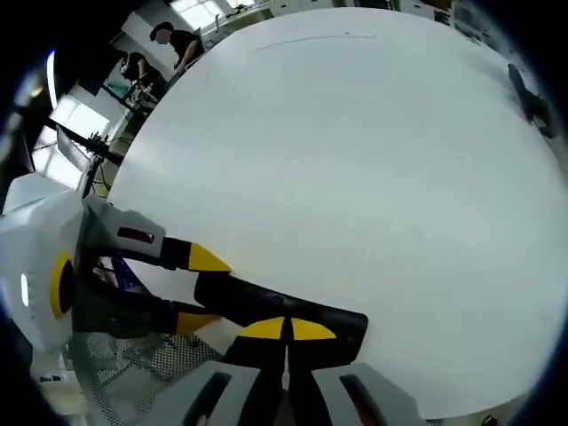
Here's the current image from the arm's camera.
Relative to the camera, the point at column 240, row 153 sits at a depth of 20.1 centimetres.
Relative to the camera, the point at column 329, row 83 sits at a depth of 18.5 centimetres.
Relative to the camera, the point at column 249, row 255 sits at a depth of 16.4 centimetres.
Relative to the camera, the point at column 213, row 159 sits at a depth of 21.8 centimetres.
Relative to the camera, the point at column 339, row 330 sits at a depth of 11.4 centimetres.
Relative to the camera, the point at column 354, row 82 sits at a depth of 17.2 centimetres.
